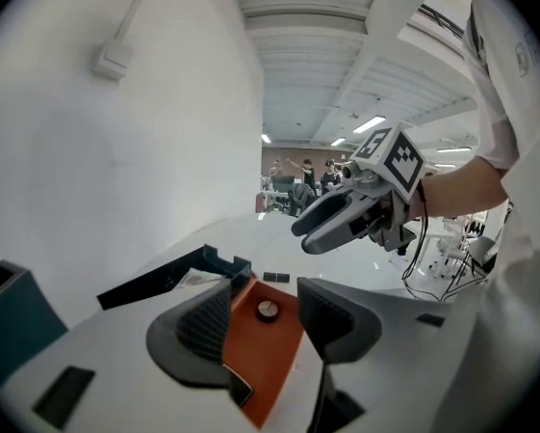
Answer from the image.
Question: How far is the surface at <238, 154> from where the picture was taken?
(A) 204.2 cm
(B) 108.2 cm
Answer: B

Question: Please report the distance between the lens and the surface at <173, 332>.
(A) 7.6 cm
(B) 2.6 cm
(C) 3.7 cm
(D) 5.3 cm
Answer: C

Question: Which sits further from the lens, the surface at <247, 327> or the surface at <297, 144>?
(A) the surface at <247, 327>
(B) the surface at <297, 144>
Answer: B

